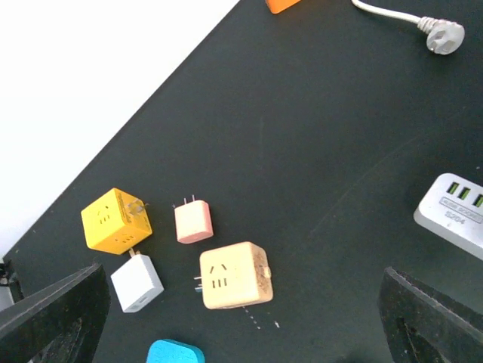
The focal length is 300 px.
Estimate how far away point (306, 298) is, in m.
0.308
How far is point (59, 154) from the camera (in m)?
0.489
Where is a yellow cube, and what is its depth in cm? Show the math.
Position in the image: (115, 221)
Endpoints: (98, 199), (130, 247)
Apparent span = √((130 - 98)² + (247 - 199)²) = 58 px
Actual span ≈ 7.8 cm
Distance from the camera = focal length × actual span / apparent span = 300 × 7.8 / 58 = 40.3 cm
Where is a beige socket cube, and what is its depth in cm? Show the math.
Position in the image: (235, 270)
Endpoints: (201, 280), (269, 270)
Apparent span = √((269 - 201)² + (280 - 270)²) = 69 px
Actual span ≈ 7.1 cm
Distance from the camera = focal length × actual span / apparent span = 300 × 7.1 / 69 = 30.9 cm
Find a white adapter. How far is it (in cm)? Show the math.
Position in the image: (136, 281)
Endpoints: (126, 262), (145, 305)
Apparent span = √((145 - 126)² + (305 - 262)²) = 47 px
Actual span ≈ 5.8 cm
Distance from the camera = focal length × actual span / apparent span = 300 × 5.8 / 47 = 37.0 cm
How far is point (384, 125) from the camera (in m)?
0.342
